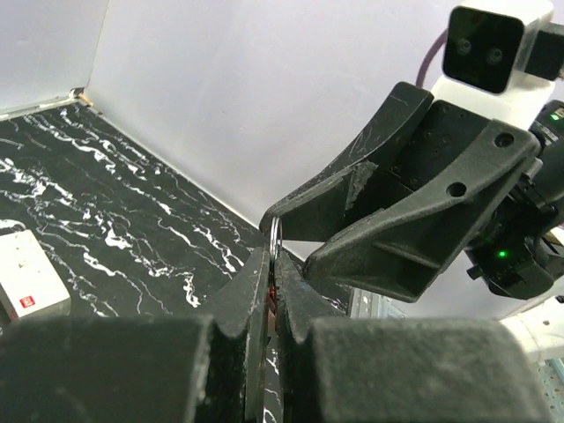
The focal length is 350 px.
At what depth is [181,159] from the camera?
0.768 meters

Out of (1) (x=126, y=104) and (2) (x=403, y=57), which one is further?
(1) (x=126, y=104)

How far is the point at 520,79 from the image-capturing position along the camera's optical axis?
183mm

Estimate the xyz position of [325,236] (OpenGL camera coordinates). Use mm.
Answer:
(29, -13, -204)

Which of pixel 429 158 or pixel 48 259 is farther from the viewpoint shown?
pixel 48 259

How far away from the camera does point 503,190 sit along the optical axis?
16.7 cm

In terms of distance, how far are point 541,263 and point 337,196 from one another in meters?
0.198

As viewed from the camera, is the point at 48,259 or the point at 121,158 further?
the point at 121,158

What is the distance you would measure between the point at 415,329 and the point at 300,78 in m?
0.636

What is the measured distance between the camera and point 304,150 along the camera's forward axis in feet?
2.206

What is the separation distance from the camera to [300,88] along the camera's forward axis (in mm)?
623

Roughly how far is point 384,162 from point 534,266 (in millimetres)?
167

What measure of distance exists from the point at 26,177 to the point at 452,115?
1.914 ft

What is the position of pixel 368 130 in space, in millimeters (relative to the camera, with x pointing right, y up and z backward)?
(53, 47, -195)

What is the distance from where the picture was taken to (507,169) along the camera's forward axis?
157 mm

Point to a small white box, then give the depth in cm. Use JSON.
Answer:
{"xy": [26, 282], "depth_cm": 38.5}

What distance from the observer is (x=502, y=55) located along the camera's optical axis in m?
0.176

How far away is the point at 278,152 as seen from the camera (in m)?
0.690
